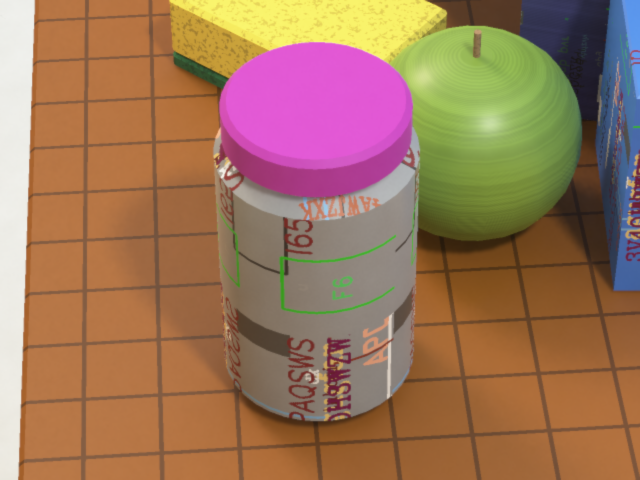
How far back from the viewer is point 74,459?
0.715 metres

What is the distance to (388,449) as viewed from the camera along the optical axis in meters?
0.717

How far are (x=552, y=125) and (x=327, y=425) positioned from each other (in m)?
0.125

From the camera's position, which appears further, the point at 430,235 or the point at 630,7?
the point at 430,235

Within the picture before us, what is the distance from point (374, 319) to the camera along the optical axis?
2.273 ft

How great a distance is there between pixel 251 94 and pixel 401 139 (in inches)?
1.86

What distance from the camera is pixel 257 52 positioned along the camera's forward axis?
2.681 ft

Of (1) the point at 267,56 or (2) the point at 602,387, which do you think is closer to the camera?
(1) the point at 267,56

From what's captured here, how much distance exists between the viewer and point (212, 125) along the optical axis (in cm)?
83.0

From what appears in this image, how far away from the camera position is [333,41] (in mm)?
812

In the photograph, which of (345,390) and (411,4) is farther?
(411,4)

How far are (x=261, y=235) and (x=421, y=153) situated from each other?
0.095 m

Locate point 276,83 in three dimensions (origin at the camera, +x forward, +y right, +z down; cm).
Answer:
(66.9, -1.3, -4.7)

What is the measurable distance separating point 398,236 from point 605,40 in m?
0.163

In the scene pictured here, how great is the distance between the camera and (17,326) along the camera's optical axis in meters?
2.009

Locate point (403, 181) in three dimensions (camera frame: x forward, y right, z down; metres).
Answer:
(0.666, 0.025, -0.017)

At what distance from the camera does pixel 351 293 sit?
0.679 metres

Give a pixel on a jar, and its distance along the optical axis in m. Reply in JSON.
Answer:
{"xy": [317, 229], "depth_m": 0.658}
